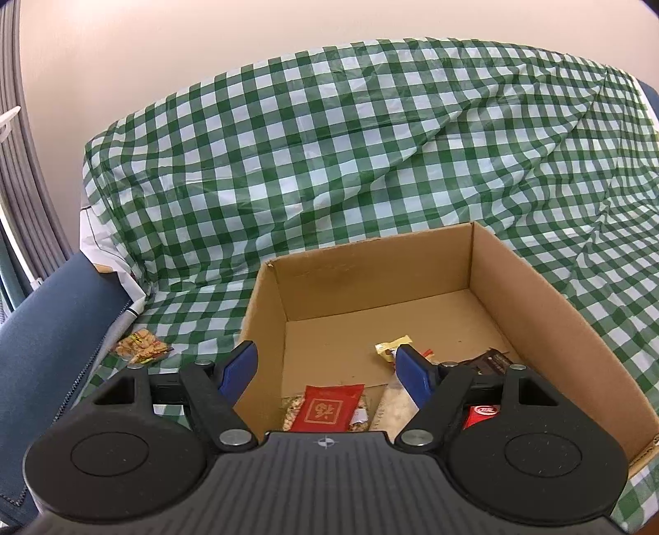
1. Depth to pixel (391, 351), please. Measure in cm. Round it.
Roughly 32 cm from the viewpoint.
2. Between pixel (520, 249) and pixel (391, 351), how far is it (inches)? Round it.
Approximately 15 in.
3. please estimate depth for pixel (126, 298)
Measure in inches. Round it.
Its depth is about 22 in.
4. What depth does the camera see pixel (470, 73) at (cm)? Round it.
The depth is 51 cm.
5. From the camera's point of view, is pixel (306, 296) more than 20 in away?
no
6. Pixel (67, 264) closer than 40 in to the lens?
yes
